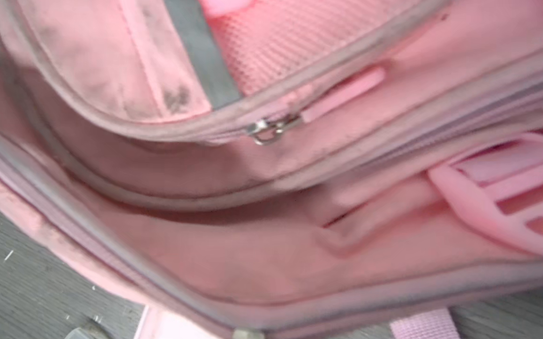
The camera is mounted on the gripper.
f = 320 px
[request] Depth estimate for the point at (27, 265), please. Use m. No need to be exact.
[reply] roughly 0.21 metres
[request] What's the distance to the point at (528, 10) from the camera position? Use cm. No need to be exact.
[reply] roughly 10 centimetres
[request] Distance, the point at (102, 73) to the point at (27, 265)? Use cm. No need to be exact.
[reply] roughly 17 centimetres
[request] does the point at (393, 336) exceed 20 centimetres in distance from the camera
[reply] no
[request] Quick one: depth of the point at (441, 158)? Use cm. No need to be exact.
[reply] roughly 11 centimetres
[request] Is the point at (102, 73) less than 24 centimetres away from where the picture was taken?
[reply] yes
